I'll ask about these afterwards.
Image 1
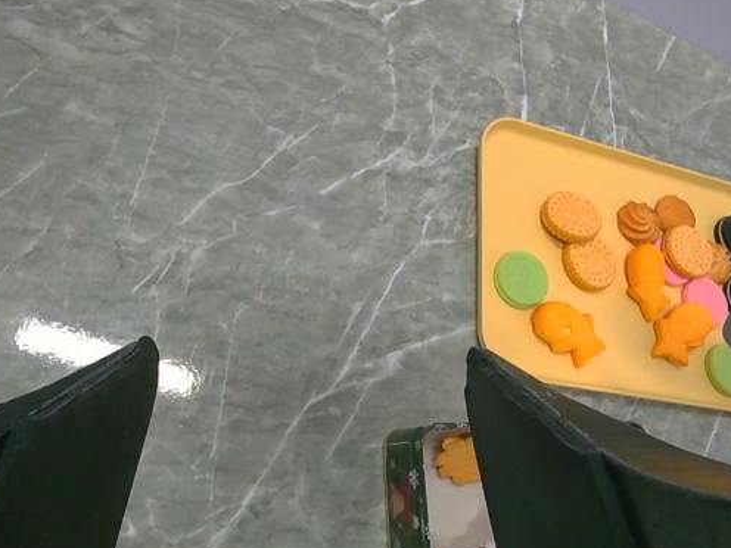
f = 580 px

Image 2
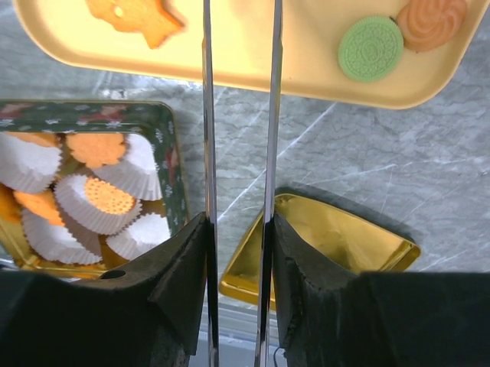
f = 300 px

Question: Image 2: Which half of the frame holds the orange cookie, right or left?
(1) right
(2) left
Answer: 2

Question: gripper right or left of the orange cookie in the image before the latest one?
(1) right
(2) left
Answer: 2

